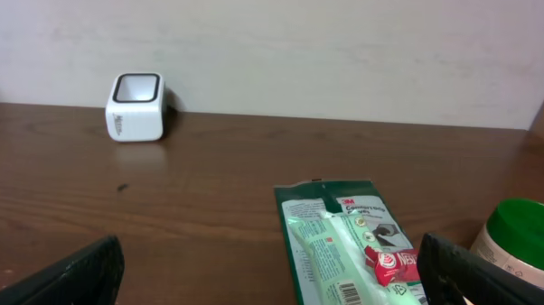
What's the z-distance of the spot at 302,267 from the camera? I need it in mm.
I'd estimate 284 millimetres.
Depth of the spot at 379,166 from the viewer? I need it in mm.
It's about 472 millimetres away.
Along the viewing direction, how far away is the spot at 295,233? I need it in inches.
Depth: 11.9 inches.
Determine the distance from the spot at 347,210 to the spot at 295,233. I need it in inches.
About 3.2 inches, straight-line.
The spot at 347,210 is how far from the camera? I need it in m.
Its depth is about 0.348 metres.
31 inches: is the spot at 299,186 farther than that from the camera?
no
